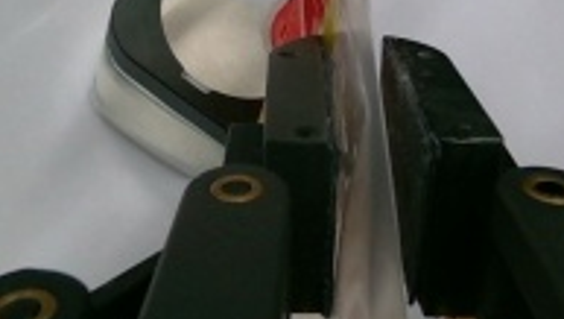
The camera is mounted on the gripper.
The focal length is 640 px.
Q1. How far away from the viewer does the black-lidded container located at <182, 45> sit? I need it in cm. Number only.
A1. 21.2

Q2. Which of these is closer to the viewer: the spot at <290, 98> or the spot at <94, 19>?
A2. spot at <290, 98>

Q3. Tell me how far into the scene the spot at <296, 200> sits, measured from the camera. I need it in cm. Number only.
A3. 8.4

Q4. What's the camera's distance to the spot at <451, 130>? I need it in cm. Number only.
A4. 8.1

